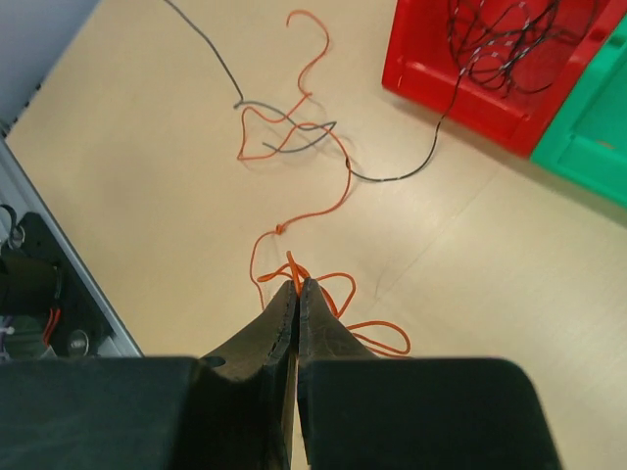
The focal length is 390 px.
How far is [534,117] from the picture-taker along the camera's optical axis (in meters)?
0.236

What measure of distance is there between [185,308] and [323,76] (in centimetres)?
25.2

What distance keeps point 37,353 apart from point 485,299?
1.531ft

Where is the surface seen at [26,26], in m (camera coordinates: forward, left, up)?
(0.493, 0.371, 0.271)

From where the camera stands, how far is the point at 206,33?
409mm

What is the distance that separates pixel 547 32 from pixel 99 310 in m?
0.475

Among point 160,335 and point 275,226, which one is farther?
point 160,335

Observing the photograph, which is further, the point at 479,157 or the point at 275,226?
the point at 275,226

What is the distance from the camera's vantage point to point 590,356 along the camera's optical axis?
0.817ft

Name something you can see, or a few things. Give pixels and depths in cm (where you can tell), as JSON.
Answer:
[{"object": "red bin", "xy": [470, 93], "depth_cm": 25.8}, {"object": "orange wire", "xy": [332, 209]}]

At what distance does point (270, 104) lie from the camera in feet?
1.203

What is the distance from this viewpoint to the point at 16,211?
483 millimetres

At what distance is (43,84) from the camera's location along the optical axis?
502 mm

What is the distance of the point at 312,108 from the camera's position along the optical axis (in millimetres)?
350

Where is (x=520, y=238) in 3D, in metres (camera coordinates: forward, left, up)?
(0.274, -0.146, 0.000)

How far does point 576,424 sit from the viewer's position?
247mm

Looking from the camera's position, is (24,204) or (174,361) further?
(24,204)

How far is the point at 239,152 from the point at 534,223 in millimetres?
259
